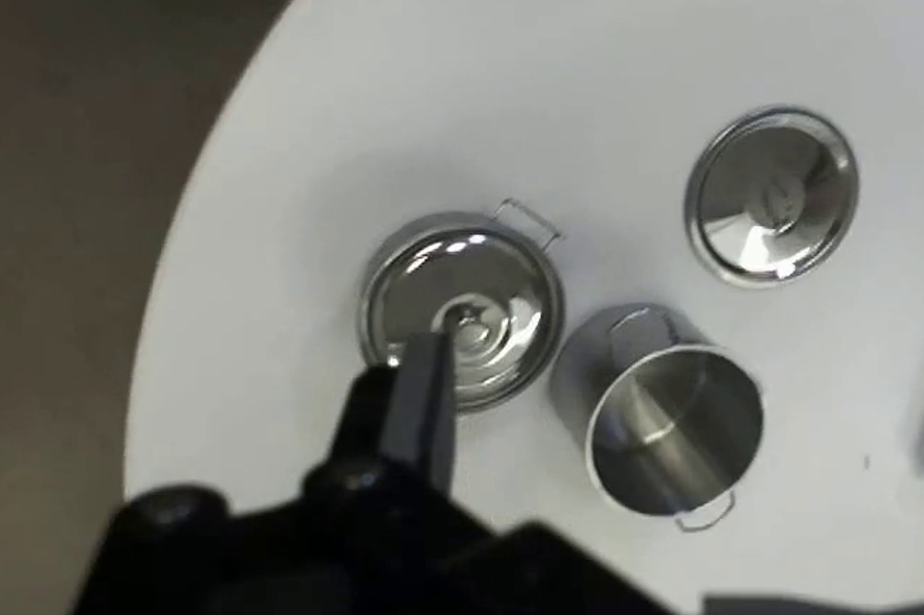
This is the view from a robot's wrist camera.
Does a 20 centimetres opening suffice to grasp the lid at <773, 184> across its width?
Yes.

